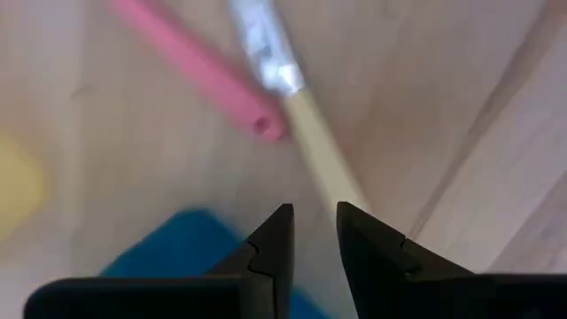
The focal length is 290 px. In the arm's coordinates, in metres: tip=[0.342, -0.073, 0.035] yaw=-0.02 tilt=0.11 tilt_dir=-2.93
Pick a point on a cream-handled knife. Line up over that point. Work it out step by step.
Cream-handled knife: pixel (323, 158)
Going straight down, the gripper lands at: (314, 170)
Gap right in the image ≈ 0.004 m
Gap up in the image ≈ 0.007 m
Image right, in the arm's axes = (cos(yaw), sin(yaw)) = (cos(-0.02), sin(-0.02)) = (1.000, -0.020)
Image up, in the arm's axes = (-sin(yaw), cos(yaw)) = (0.020, 1.000)
Move = gap right × image right + gap up × image up = 0.004 × (1.000, -0.020) + 0.007 × (0.020, 1.000) = (0.004, 0.007) m
Goal = tip + move = (0.342, -0.073) + (0.004, 0.007) = (0.346, -0.066) m
Distance to move = √(0.004² + 0.007²) = 0.008 m
Already lined up (within 0.02 m)? 0.008 < 0.02, so yes
